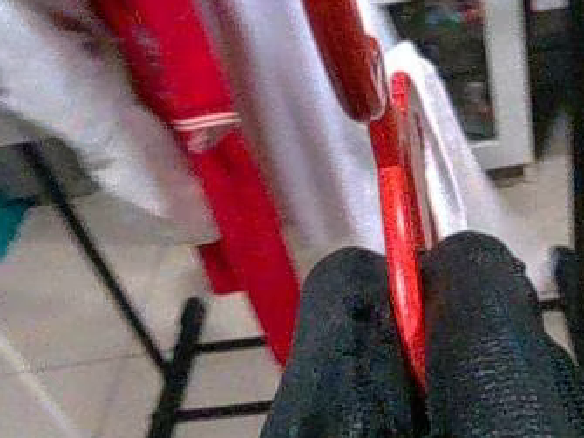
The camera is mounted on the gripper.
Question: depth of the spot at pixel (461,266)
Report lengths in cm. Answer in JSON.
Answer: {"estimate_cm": 8.0}

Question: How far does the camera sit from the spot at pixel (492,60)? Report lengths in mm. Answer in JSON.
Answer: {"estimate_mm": 1187}

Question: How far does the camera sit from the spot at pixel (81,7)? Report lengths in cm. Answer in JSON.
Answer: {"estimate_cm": 74.2}

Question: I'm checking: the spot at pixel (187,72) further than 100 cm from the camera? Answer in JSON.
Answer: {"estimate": false}

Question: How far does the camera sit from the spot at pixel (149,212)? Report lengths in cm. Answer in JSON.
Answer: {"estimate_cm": 78.9}

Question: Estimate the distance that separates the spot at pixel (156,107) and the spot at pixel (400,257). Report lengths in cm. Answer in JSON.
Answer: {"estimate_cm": 71.2}

